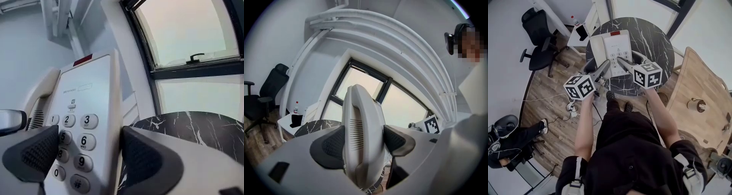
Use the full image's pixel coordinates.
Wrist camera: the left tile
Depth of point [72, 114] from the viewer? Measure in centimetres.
9.9 cm.

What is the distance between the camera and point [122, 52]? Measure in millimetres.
It's roughly 918 mm from the lens.

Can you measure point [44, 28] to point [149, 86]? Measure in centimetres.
Close to 203.0 cm.

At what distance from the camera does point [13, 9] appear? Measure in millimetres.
Close to 635 mm.

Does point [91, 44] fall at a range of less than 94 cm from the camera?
No.

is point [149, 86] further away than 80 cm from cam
Yes.

